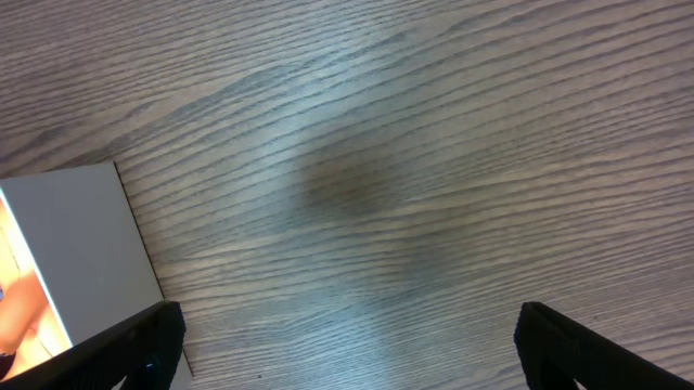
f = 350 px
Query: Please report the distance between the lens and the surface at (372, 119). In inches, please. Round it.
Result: 10 in.
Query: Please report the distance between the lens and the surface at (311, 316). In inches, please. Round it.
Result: 11 in.
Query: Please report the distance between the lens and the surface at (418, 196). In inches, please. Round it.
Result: 11 in.
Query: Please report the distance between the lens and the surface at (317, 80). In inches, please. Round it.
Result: 10 in.
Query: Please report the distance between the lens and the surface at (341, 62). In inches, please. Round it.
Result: 10 in.
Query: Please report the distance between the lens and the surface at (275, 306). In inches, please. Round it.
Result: 11 in.
